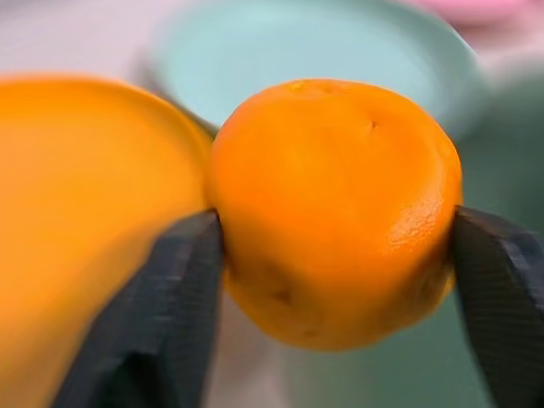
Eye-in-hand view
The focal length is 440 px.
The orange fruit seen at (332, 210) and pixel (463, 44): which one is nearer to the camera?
orange fruit seen at (332, 210)

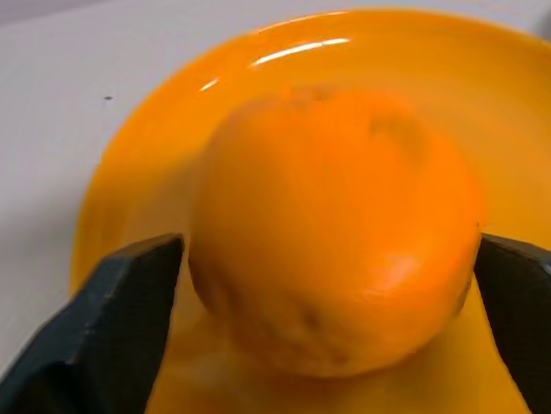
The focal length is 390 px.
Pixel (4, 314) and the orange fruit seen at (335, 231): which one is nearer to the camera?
orange fruit seen at (335, 231)

